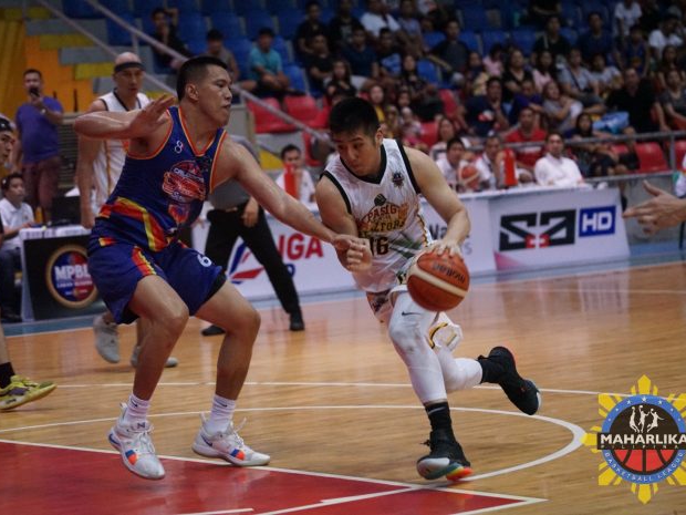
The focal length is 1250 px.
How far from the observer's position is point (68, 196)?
1387 cm

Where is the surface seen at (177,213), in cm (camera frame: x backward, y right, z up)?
(-577, -76, 20)

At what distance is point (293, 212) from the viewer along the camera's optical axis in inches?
223

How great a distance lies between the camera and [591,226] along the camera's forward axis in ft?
55.6

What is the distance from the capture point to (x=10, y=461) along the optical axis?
6089mm

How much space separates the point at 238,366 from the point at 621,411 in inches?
69.6

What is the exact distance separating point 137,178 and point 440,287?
1.55 metres

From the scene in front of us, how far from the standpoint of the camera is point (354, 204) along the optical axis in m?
5.72

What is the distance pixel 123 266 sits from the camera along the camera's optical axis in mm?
5577

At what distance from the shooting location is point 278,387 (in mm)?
8123

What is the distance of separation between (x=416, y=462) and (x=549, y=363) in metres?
2.99

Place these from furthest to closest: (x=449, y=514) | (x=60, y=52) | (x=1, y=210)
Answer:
(x=60, y=52) → (x=1, y=210) → (x=449, y=514)

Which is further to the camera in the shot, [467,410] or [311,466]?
[467,410]

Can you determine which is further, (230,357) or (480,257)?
(480,257)

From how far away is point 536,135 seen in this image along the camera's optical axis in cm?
1875

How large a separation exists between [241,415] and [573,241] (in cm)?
1042

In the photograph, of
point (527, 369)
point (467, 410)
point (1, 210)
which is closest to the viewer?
point (467, 410)

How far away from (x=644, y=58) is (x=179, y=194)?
734 inches

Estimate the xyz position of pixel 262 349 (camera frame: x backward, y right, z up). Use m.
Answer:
(-10.28, -0.66, -0.76)

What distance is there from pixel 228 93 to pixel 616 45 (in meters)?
18.8

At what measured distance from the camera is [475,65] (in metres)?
20.4

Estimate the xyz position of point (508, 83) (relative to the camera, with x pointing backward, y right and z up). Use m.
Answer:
(-19.89, 2.63, 2.76)

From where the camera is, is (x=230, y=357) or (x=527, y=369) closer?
(x=230, y=357)
